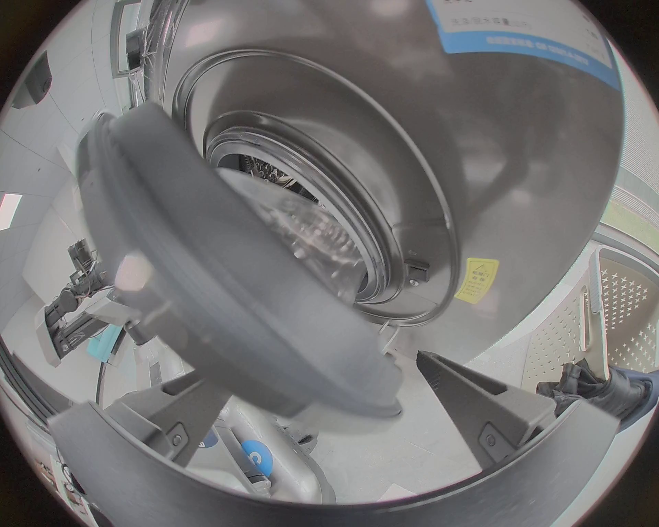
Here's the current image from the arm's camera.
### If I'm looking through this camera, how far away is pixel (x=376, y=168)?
8.5 cm

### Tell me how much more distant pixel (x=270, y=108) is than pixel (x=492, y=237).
2.1 cm

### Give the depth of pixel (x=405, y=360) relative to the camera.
46.7 cm

